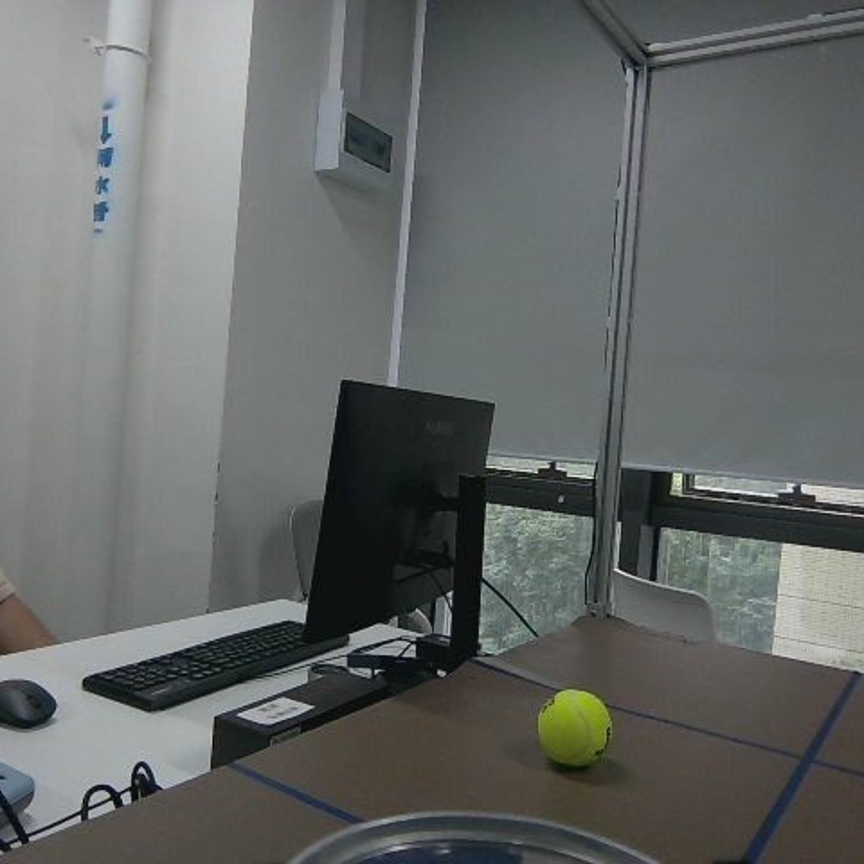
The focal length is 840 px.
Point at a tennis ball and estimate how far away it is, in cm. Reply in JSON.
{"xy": [573, 719], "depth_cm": 76.5}
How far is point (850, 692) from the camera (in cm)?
106.1
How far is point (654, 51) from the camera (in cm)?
133.9
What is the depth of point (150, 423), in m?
2.313
